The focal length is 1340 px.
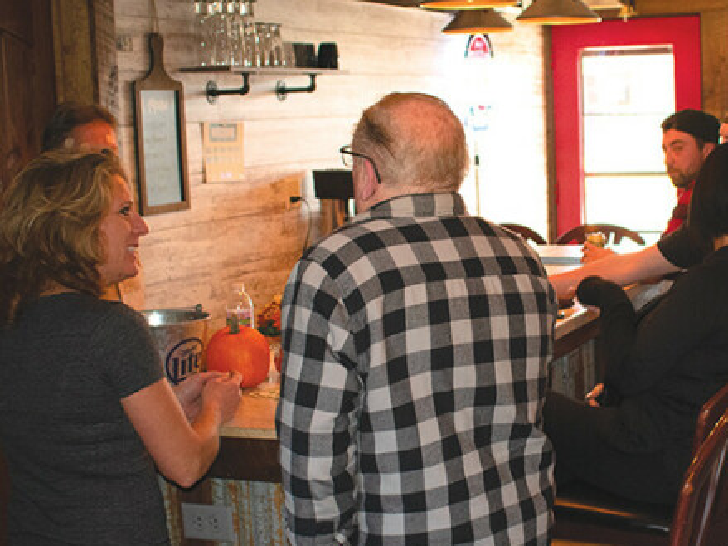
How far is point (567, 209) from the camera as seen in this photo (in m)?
8.47

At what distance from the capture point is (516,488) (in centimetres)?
205

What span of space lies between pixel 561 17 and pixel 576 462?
2734 millimetres

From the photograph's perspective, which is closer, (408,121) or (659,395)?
(408,121)

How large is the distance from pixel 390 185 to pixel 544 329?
1.08 feet

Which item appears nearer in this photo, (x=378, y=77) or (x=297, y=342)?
(x=297, y=342)

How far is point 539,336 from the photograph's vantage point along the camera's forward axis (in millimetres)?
2075

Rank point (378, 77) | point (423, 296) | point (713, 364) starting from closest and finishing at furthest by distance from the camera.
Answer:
point (423, 296)
point (713, 364)
point (378, 77)

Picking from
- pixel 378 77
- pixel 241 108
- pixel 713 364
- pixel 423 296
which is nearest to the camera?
pixel 423 296

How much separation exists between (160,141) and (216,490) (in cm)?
240

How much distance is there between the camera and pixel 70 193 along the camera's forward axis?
7.22ft

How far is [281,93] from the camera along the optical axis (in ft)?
18.2

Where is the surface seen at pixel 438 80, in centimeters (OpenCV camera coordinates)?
(39, -99, 694)

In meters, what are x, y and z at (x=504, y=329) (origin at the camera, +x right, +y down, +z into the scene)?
(0.21, 0.08, 2.01)

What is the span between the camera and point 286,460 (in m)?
2.00

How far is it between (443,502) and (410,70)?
15.9 ft

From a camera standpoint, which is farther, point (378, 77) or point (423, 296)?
point (378, 77)

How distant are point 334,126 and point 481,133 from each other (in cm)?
165

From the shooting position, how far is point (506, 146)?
779cm

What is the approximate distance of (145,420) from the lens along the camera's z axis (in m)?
2.15

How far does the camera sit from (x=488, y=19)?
5186mm

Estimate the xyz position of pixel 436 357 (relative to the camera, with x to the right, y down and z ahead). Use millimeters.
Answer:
(107, 123, 1957)

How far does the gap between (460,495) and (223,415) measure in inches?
23.0
